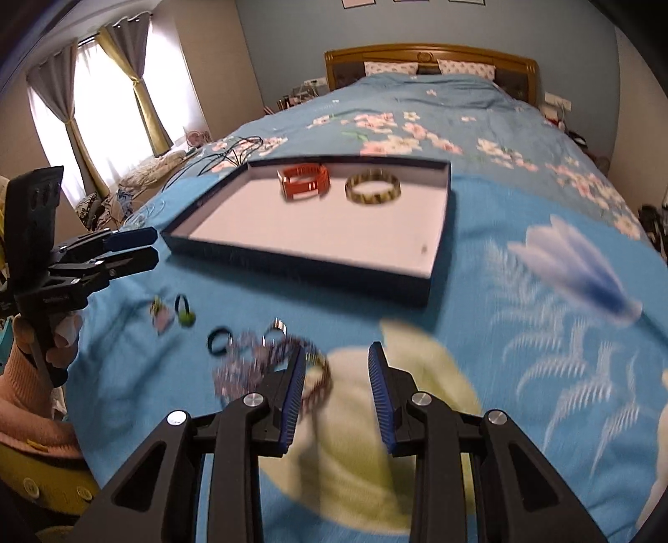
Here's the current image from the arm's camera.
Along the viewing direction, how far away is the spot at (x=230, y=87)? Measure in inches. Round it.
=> It's 73 inches away.
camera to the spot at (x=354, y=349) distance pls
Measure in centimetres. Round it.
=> I'd say 15 centimetres.
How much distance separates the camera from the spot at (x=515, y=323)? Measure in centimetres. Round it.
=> 14 centimetres or so.
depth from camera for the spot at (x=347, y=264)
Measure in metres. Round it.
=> Looks like 0.16 metres.
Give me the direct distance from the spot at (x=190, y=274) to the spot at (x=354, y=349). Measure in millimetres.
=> It comes to 187 millimetres.
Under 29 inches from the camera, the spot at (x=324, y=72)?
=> no
